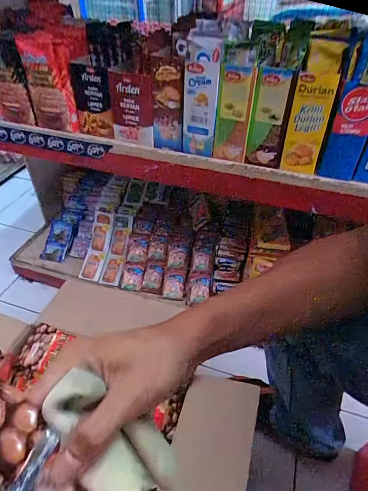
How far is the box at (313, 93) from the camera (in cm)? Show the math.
Edge pixels: (331, 29), (295, 172)
True size: about 22.7 cm
Size in pixels = sqrt((331 - 295)^2 + (172 - 29)^2) = 147 px
Focal length: about 330 px
Depth = focal length * true size / size in pixels = 330 * 22.7 / 147 = 51.0 cm
